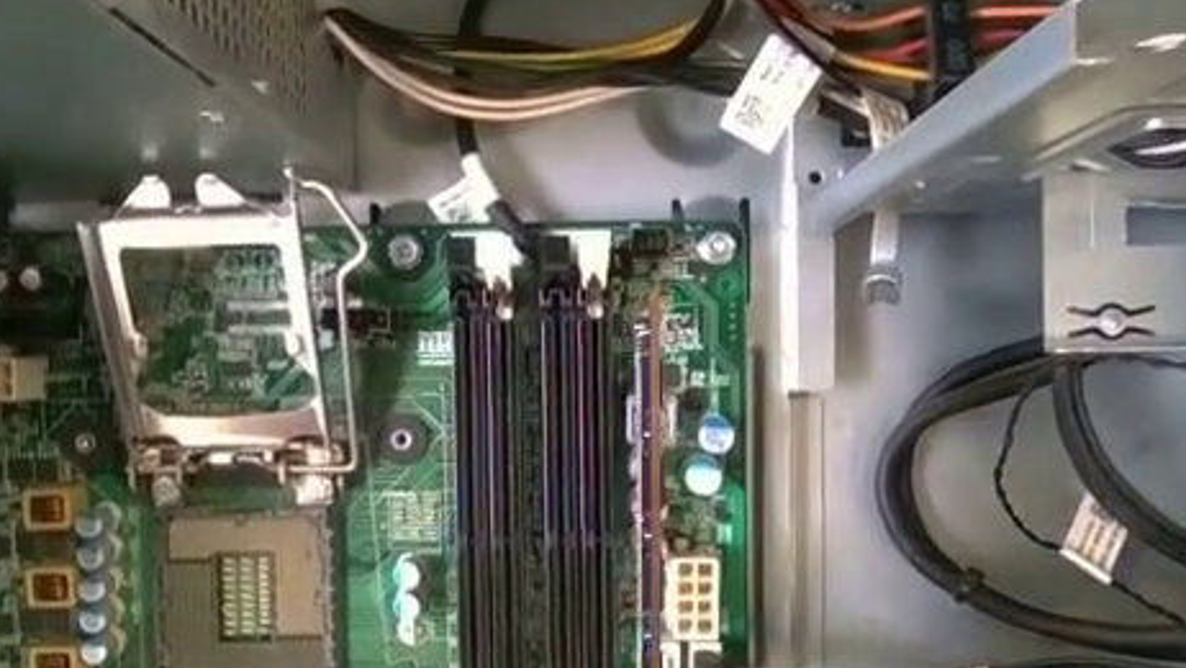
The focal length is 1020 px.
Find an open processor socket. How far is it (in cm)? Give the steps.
Location: (234, 597)
Endpoints: (160, 600), (332, 596)
Span in the image = √((332 − 160)² + (600 − 596)²) = 172 px
Real span ≈ 4.1 cm
Distance = focal length × real span / span in the image = 1020 × 4.1 / 172 = 24.3 cm
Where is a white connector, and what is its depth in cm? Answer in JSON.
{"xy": [689, 592], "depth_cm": 22.8}
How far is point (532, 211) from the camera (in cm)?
24.4
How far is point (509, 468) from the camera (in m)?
0.232
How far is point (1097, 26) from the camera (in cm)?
10.3
